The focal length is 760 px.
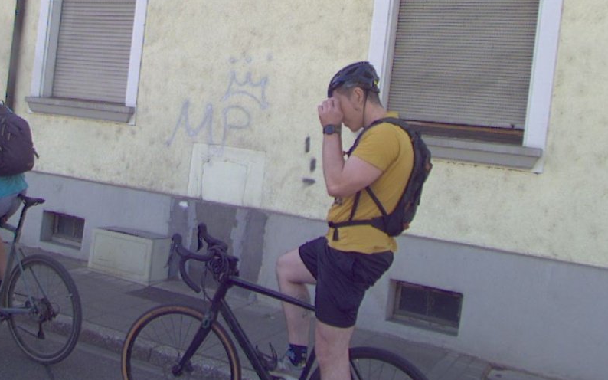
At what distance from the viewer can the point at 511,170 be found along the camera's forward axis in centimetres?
656

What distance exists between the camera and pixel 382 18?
692 cm

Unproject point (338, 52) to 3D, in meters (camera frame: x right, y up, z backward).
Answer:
(0.30, 1.22, -7.08)

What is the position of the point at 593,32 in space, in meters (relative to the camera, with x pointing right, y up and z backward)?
(2.23, 1.20, -6.33)

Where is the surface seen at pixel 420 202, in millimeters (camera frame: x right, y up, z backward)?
(520, -53, -3620)

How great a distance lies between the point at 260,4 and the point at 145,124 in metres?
1.73

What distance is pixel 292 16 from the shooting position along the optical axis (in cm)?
723

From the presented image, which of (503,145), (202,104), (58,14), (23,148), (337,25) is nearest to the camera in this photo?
(23,148)

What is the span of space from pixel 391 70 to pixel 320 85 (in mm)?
650

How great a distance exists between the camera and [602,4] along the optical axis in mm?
6341

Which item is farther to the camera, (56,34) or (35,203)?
(56,34)

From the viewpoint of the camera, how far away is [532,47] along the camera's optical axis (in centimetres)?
665

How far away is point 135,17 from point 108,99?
959 mm

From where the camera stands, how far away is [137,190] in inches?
310

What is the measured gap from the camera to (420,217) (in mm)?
3670

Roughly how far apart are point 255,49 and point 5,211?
337 centimetres

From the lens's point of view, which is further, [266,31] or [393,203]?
[266,31]

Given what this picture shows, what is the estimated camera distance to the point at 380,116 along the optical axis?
12.1 ft

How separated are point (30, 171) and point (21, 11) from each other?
4.34 meters

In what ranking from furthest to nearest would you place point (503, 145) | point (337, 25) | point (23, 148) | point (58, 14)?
point (58, 14) → point (337, 25) → point (503, 145) → point (23, 148)

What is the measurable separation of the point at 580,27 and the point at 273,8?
8.78 feet

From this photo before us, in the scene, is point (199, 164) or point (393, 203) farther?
point (199, 164)

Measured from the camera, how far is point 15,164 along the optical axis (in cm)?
469
